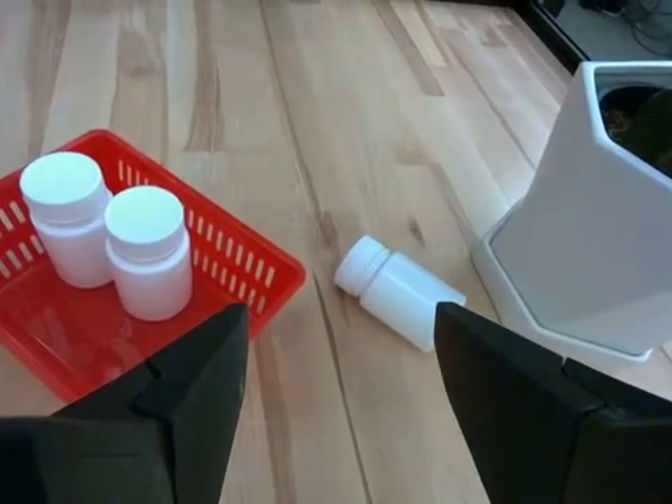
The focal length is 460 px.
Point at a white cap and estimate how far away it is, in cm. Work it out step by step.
Location: (146, 210)
Edges: (107, 224), (184, 224)
Size in pixels = 184 - 107 = 77 px
Actual size ≈ 3.3 cm
Depth = focal length · actual size / size in pixels = 460 · 3.3 / 77 = 19.7 cm
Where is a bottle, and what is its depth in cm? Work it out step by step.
Location: (398, 289)
Edges: (378, 317), (415, 264)
Size in pixels = √((415 - 378)² + (317 - 264)²) = 65 px
Actual size ≈ 3.8 cm
Depth = focal length · actual size / size in pixels = 460 · 3.8 / 65 = 26.9 cm
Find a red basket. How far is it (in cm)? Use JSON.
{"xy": [65, 328], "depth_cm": 24.4}
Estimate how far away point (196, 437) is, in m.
0.071
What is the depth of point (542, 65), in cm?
52.4
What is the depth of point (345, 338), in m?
0.271
